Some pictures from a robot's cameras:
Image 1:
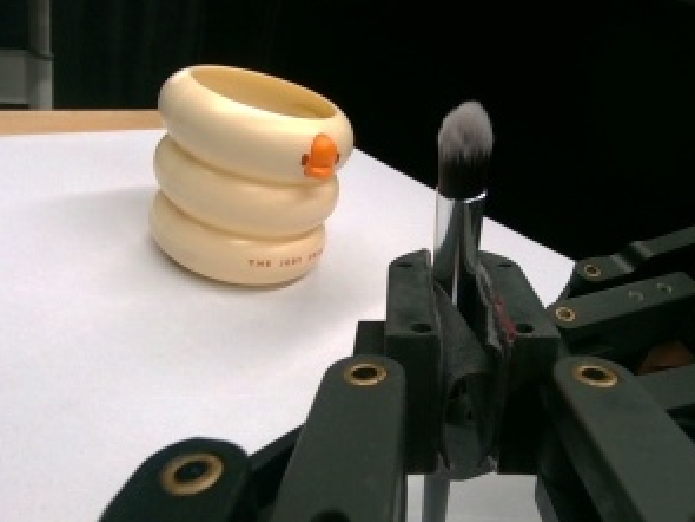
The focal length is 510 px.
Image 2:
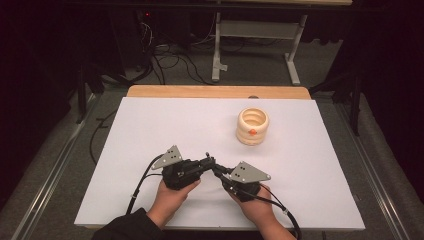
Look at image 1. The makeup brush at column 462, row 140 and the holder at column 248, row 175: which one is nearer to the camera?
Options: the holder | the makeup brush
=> the makeup brush
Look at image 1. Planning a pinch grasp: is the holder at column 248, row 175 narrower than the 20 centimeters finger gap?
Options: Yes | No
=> Yes
